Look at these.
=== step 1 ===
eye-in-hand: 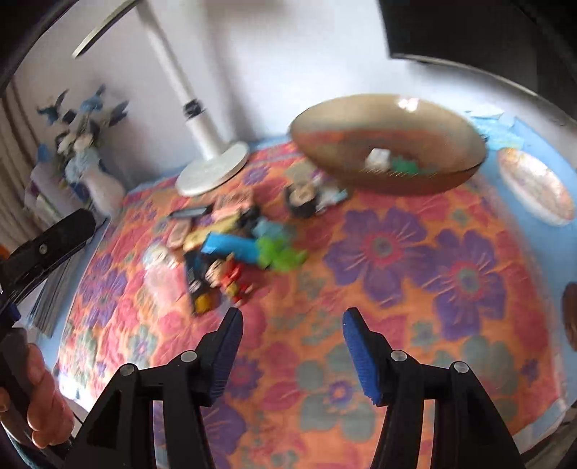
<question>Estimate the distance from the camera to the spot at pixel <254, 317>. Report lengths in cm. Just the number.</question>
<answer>19.7</answer>
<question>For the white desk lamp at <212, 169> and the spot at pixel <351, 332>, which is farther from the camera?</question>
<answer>white desk lamp at <212, 169></answer>
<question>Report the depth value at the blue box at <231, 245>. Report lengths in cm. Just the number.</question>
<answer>23.5</answer>
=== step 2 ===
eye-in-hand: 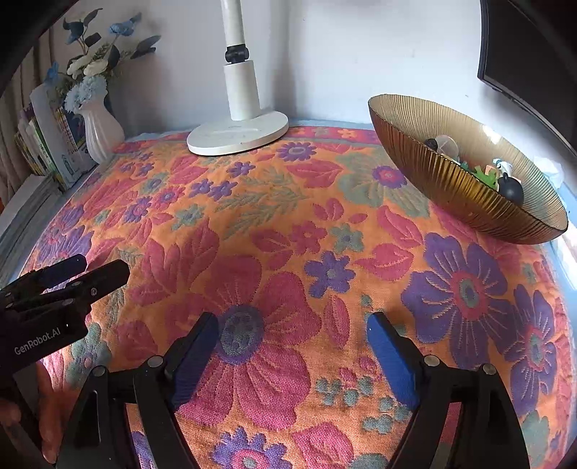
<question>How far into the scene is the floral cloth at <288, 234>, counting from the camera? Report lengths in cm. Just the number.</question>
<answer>16.6</answer>
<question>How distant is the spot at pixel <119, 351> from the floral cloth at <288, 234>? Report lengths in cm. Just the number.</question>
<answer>15.3</answer>
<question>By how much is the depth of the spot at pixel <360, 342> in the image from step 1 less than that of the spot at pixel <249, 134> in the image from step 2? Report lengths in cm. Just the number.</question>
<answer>17.4</answer>
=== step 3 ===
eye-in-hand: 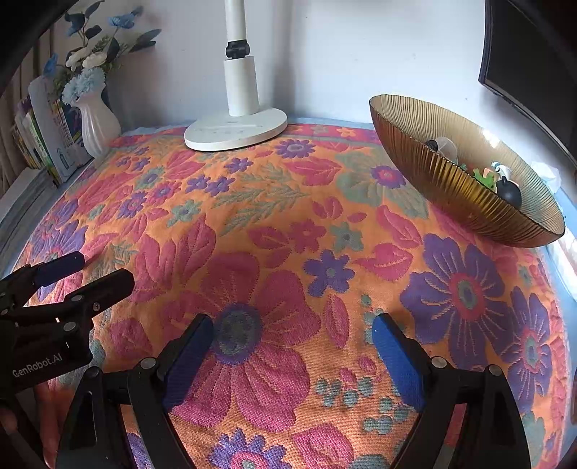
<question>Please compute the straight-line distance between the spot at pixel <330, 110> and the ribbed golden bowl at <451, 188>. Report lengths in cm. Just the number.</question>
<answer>31.2</answer>
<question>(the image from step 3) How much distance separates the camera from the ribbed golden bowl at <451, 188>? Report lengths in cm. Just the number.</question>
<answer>11.9</answer>
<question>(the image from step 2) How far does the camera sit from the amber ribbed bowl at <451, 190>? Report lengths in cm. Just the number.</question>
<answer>12.2</answer>
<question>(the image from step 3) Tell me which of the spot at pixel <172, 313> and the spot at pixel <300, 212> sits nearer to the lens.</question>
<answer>spot at pixel <172, 313></answer>
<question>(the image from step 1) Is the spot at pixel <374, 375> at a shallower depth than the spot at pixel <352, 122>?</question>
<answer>Yes</answer>
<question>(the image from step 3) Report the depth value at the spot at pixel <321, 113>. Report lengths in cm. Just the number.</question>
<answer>34.6</answer>
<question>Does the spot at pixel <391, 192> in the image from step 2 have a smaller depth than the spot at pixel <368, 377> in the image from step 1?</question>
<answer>No</answer>
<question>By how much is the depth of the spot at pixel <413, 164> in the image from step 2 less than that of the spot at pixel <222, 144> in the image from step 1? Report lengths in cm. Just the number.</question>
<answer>25.4</answer>
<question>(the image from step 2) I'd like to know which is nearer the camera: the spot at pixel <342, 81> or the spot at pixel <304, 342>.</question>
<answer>spot at pixel <304, 342></answer>
